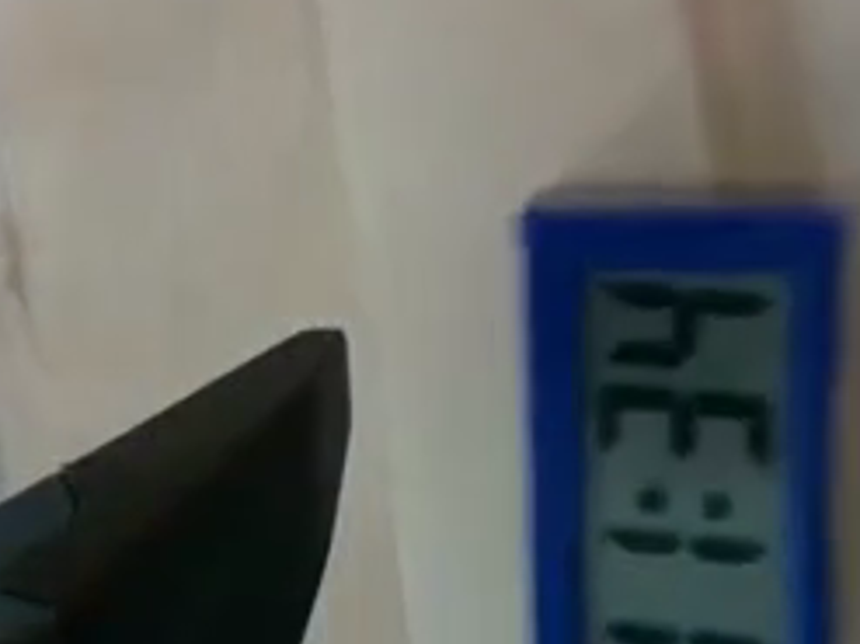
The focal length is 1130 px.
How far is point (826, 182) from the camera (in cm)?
12.9
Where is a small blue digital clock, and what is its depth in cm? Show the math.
Pixel: (687, 475)
Edges: (530, 473), (830, 473)
Apparent size = 830 − 530 = 300 px
Real size ≈ 3.3 cm
Distance = focal length × real size / apparent size = 1130 × 3.3 / 300 = 12.4 cm
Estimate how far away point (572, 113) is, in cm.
13.1
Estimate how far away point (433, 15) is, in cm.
13.2
